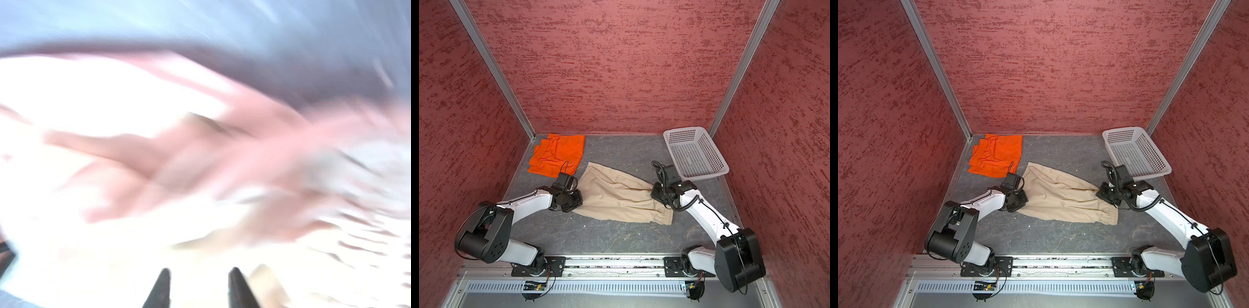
**How far into the scene is point (168, 27), counting from the camera? Answer in m. Just the number.**
0.178

**How far into the scene is point (6, 20), counting from the camera? Answer in m. Just the number.**
0.255

**How far into the scene is point (14, 296), counting from the camera? Answer in m. Just the number.**
0.376

**How far into the scene is point (210, 63), counting from the camera? Answer in m. Just the number.**
0.170

**How far into the scene is point (379, 45), counting from the camera? Answer in m. Just the number.**
0.131

**How far into the scene is point (195, 20), counting from the camera? Answer in m. Just the number.**
0.169

